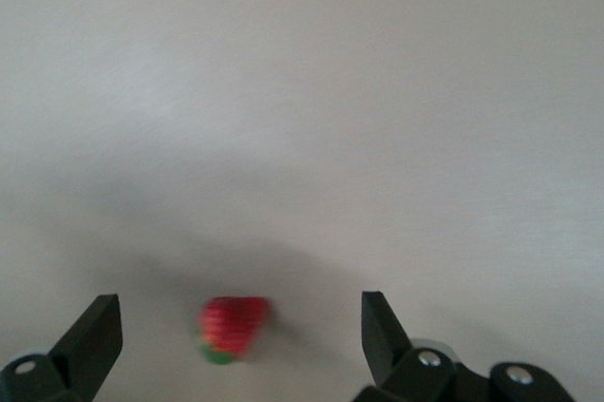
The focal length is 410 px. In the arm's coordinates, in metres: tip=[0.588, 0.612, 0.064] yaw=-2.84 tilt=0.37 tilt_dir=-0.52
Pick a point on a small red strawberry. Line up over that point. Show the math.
Small red strawberry: pixel (229, 321)
Spot straight below the gripper: (275, 278)
Error right in the picture ≈ -0.019 m
Error up in the picture ≈ -0.018 m
Picture right, in the arm's axes = (cos(yaw), sin(yaw)) = (cos(-2.84), sin(-2.84)) = (-0.955, -0.297)
Picture up, in the arm's axes = (-sin(yaw), cos(yaw)) = (0.297, -0.955)
Move = error right · picture right + error up · picture up = -0.019 · (-0.955, -0.297) + (-0.018) · (0.297, -0.955) = (0.013, 0.023) m
Target = tip + move = (0.588, 0.612) + (0.013, 0.023) = (0.601, 0.635) m
Distance to move = √(0.013² + 0.023²) = 0.026 m
Lined up to begin with (within 0.02 m)? 0.026 ≥ 0.02, so no
